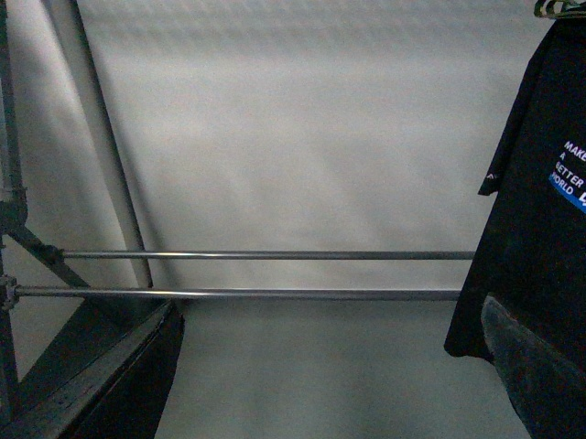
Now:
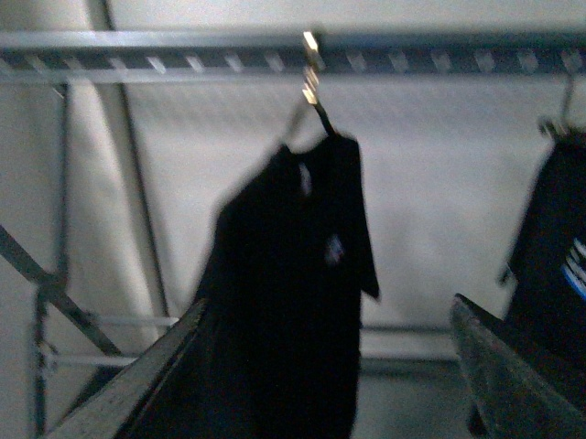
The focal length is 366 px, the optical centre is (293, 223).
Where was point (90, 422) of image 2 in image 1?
on the gripper
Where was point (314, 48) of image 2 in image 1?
out of view
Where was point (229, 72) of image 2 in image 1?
out of view
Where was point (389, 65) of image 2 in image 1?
out of view
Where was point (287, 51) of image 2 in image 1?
out of view
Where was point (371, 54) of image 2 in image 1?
out of view
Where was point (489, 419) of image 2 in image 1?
on the gripper
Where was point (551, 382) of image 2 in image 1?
on the gripper
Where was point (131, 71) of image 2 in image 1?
out of view
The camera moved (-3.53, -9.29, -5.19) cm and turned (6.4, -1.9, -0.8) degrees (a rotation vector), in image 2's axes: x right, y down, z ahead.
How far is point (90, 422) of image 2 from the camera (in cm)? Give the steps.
Match in image 1: it moves with the camera, so can't triangulate
Estimated depth ≈ 6.0 cm
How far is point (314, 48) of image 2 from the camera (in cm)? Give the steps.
Match in image 1: out of view, so can't triangulate
Estimated depth ≈ 42.3 cm
